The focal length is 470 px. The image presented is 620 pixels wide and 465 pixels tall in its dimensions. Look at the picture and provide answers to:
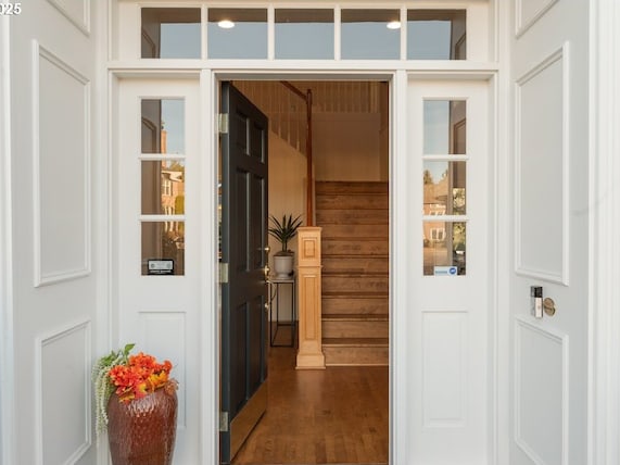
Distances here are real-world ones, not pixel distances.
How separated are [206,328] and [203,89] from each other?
4.12 feet

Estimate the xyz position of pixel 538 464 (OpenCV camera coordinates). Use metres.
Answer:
(1.03, 1.05, 2.13)

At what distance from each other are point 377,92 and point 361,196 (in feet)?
6.14

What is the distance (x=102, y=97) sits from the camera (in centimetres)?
245

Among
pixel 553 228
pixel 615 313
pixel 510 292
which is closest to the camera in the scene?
pixel 615 313

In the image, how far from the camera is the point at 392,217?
8.30 ft

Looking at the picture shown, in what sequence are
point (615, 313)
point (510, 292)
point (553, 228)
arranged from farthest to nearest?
point (510, 292) → point (553, 228) → point (615, 313)

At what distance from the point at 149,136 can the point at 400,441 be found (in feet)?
6.90

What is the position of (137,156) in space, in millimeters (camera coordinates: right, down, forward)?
(-929, -406, 2565)

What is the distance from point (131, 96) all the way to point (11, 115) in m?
0.89

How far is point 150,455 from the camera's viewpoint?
7.05ft

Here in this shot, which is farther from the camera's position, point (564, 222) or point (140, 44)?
point (140, 44)

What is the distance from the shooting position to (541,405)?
6.89 ft

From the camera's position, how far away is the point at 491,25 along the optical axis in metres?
2.51

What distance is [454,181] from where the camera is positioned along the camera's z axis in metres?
2.59

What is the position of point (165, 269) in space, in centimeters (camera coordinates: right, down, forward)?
(-78, 20, 258)

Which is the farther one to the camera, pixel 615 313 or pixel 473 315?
pixel 473 315

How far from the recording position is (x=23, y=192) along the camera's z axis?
1822 millimetres

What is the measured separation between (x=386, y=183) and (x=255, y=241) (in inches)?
148

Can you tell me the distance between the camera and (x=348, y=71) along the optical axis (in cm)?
249

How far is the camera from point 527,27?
223cm

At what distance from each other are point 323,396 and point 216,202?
2151 millimetres

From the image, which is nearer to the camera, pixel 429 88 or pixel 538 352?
pixel 538 352
